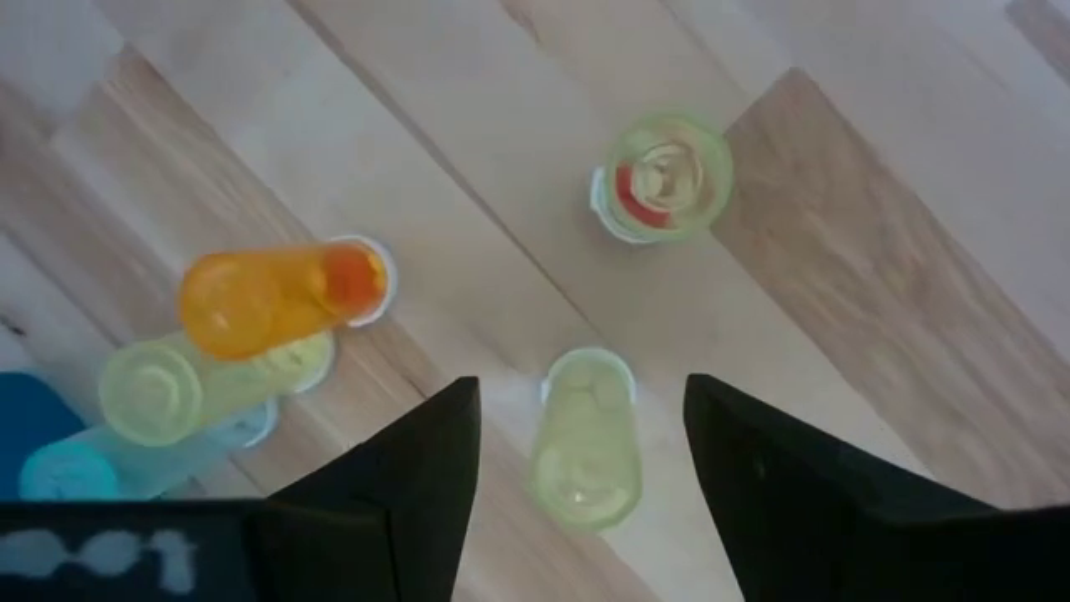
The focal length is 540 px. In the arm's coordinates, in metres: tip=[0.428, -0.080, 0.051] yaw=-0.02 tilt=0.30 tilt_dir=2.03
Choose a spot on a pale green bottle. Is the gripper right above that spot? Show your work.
Pale green bottle: pixel (596, 375)
Going straight down, the gripper lands at: (598, 358)
Offset right in the picture ≈ 0.000 m
Offset up in the picture ≈ -0.004 m
Picture right, in the arm's axes = (cos(yaw), sin(yaw)) = (cos(-0.02), sin(-0.02)) = (1.000, -0.020)
Picture up, in the arm's axes = (-sin(yaw), cos(yaw)) = (0.020, 1.000)
Move = offset right × picture right + offset up × picture up = 0.000 × (1.000, -0.020) + (-0.004) × (0.020, 1.000) = (0.000, -0.004) m
Goal = tip + move = (0.428, -0.080) + (0.000, -0.004) = (0.428, -0.084) m
Length of the move = √(0.000² + (-0.004)²) = 0.004 m
Lined up (within 0.02 m)? 0.004 < 0.02, so yes
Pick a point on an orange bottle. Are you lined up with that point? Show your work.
Orange bottle: pixel (261, 298)
Going straight down, the gripper lands at: (598, 358)
Offset right in the picture ≈ -0.063 m
Offset up in the picture ≈ 0.022 m
Picture right, in the arm's axes = (cos(yaw), sin(yaw)) = (cos(-0.02), sin(-0.02)) = (1.000, -0.020)
Picture up, in the arm's axes = (-sin(yaw), cos(yaw)) = (0.020, 1.000)
Move = offset right × picture right + offset up × picture up = -0.063 × (1.000, -0.020) + 0.022 × (0.020, 1.000) = (-0.063, 0.023) m
Goal = tip + move = (0.428, -0.080) + (-0.063, 0.023) = (0.365, -0.057) m
Length of the move = √((-0.063)² + 0.023²) = 0.067 m
Lined up (within 0.02 m)? 0.067 ≥ 0.02, so no
